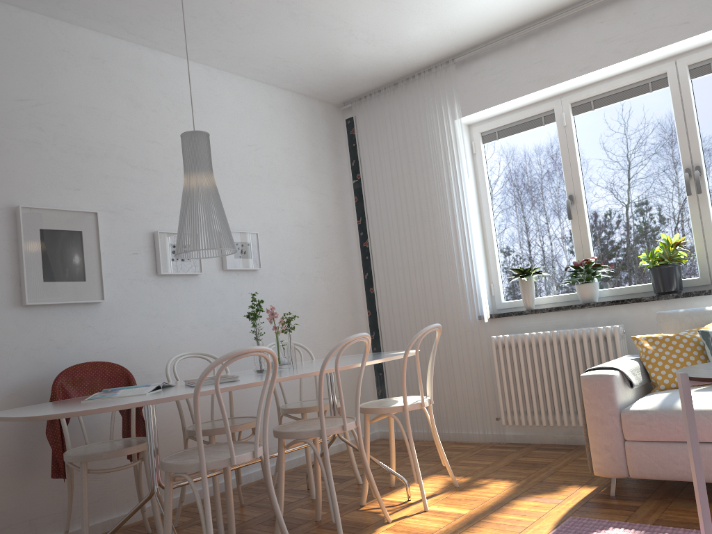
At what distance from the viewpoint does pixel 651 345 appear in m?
3.24

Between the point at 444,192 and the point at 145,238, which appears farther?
the point at 444,192

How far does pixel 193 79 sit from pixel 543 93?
246 cm

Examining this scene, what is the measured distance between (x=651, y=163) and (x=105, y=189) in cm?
347

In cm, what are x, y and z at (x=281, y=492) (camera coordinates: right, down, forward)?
(-34, 98, 282)

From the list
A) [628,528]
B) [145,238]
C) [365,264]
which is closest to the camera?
[628,528]

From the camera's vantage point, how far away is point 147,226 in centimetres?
383

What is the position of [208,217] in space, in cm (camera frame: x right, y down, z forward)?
(-68, -28, 285)

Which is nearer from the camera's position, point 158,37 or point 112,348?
point 112,348

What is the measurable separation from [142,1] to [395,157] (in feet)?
7.32

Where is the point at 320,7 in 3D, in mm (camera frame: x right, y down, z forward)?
(-215, -1648, 3767)

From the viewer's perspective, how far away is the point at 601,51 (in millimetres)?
4038

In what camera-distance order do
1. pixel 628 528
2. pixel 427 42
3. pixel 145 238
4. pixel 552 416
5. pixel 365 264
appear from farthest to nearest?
pixel 365 264
pixel 427 42
pixel 552 416
pixel 145 238
pixel 628 528

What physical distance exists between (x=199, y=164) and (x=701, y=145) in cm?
309

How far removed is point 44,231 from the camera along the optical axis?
3.29 meters

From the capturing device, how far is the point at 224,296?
420 cm

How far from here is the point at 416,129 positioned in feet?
15.9

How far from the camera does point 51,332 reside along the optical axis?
3297 millimetres

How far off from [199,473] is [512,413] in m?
2.43

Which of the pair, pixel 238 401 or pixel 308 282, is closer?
pixel 238 401

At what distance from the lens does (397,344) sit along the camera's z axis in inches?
197

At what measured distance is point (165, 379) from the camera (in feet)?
12.4

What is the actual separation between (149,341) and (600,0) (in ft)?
11.7
